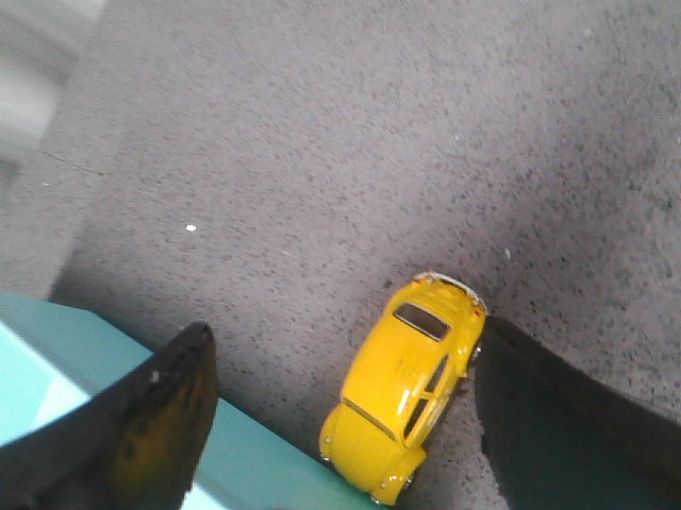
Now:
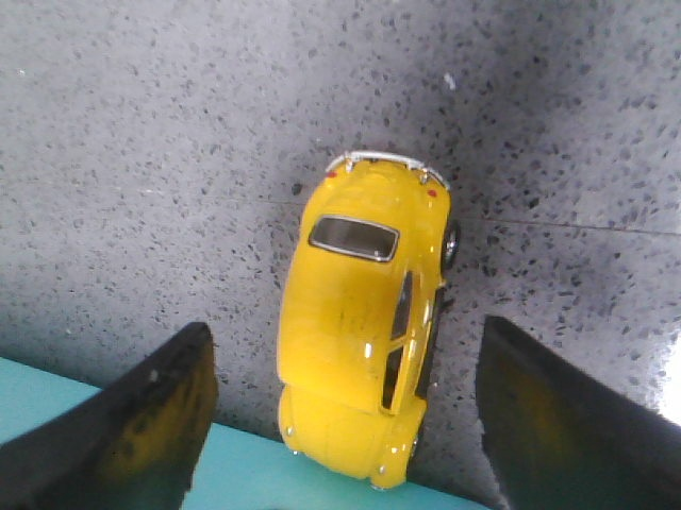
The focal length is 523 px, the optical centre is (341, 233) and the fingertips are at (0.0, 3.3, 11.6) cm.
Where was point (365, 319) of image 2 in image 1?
[414, 370]
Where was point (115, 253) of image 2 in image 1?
[244, 285]
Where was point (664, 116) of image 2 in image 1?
[628, 317]
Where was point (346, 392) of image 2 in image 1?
[383, 415]
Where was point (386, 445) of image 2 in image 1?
[390, 472]
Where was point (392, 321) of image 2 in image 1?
[428, 379]
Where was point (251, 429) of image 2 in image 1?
[290, 441]
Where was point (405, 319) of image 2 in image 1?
[436, 383]
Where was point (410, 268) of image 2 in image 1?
[449, 352]
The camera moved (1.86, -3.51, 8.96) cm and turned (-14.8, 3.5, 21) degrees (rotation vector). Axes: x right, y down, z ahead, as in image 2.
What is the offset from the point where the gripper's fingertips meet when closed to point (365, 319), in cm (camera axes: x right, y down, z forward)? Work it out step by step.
Match in image 1: (414, 370)
Lens distortion: small
With the camera's turn undone = (414, 370) rotated by (14.8, -3.5, -21) degrees = (399, 206)
Shift in y = 206 - 319 = -113 px
Pixels from centre = 206 - 233 = -27 px
Depth = (focal length · move down - pixels from centre · move ahead) / shift = (523 · (-3.51) - (-27) · 8.96) / (-113) = (-1835.73 - (-241.92)) / (-113) = -1593.81 / (-113) = 14.1 cm
Right of the camera = (x - centre x) · depth / focal length = (365 - 341) · 14.1 / 523 = 0.6 cm
Down from the camera = (y - centre y) · depth / focal length = (319 - 233) · 14.1 / 523 = 2.3 cm
From the fingertips = (right, down, depth) - fingertips = (0.6, 2.3, 14.1) - (0.0, 3.3, 11.6) = (0.6, -1.0, 2.5) cm
Would the fingertips close on that exact spot? no
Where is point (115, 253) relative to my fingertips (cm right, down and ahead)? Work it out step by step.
Match in image 1: (244, 285)
Lens distortion: small
With the camera's turn undone = (244, 285) rotated by (14.8, -3.5, -21) degrees = (212, 190)
Shift in x = 212 - 115 = 97 px
Pixels from centre = 212 - 341 = -129 px
Depth = (focal length · move right - pixels from centre · move ahead) / shift = (523 · 1.86 - (-129) · 8.96) / 97 = (972.78 - (-1155.84)) / 97 = 2128.62 / 97 = 21.9 cm
Right of the camera = (x - centre x) · depth / focal length = (115 - 341) · 21.9 / 523 = -9.5 cm
Down from the camera = (y - centre y) · depth / focal length = (253 - 233) · 21.9 / 523 = 0.8 cm
From the fingertips = (right, down, depth) - fingertips = (-9.5, 0.8, 21.9) - (0.0, 3.3, 11.6) = (-9.5, -2.5, 10.3) cm
Would the fingertips close on that exact spot? no
